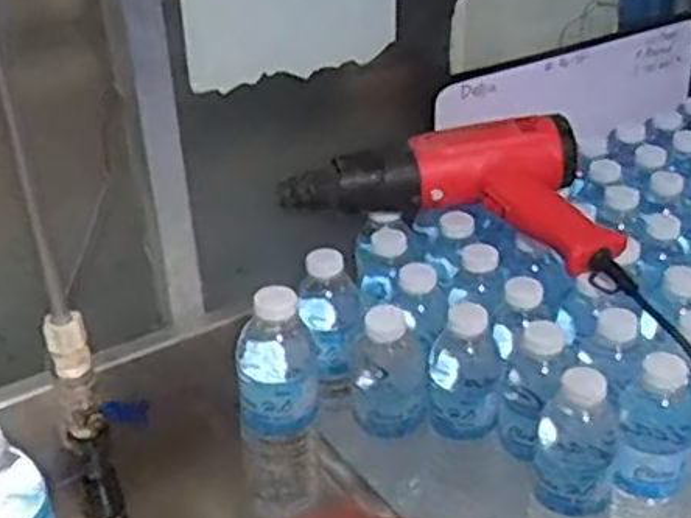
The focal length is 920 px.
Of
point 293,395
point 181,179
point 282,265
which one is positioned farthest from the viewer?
point 282,265

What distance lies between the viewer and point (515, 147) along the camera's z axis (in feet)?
2.675

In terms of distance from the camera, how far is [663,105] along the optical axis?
102.5 centimetres

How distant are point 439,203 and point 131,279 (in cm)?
28.2

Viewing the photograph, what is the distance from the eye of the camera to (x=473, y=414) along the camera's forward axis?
0.721m

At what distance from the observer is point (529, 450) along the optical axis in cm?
69.9

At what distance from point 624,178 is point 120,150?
50.2 centimetres

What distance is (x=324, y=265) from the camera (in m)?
0.777

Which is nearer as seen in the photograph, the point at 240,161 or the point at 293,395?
the point at 293,395

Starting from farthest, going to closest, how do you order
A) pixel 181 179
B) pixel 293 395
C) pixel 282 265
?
pixel 282 265
pixel 181 179
pixel 293 395

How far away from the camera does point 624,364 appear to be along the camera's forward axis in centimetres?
69.5

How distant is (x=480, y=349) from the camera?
0.742 metres

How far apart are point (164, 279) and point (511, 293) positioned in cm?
30.5

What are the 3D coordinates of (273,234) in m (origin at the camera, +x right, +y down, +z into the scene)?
(-0.065, -0.022, 0.841)

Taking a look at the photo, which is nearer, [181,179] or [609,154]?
[181,179]

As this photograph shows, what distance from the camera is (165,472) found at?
802 mm

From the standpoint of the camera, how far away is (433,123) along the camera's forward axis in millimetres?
904

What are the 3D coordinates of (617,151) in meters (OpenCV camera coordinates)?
(0.286, -0.113, 0.955)

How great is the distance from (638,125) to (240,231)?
1.571ft

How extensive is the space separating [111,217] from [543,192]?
37.0cm

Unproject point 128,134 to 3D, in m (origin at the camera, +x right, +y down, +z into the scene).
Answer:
(-0.174, -0.100, 0.757)

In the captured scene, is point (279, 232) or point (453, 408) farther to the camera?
point (279, 232)

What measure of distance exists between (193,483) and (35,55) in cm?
40.4
